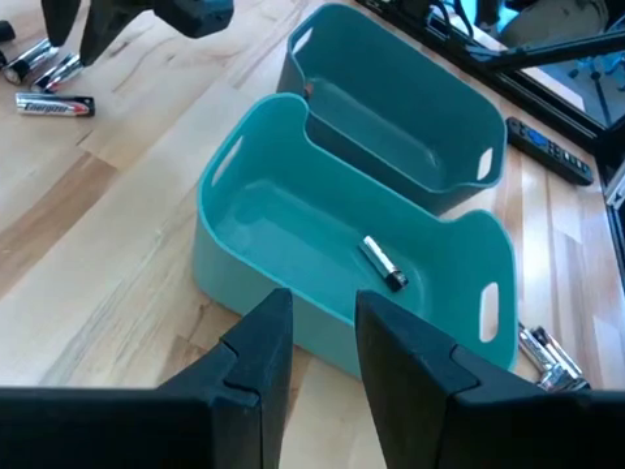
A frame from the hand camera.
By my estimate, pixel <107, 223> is 278 mm from the camera.
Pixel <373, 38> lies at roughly 438 mm from the camera.
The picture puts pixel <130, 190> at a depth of 300 mm.
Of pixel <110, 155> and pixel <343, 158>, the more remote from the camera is pixel <343, 158>.
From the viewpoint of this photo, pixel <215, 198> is 276 mm away.
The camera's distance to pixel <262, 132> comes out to 303 mm.
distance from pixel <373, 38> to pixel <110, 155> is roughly 287 mm
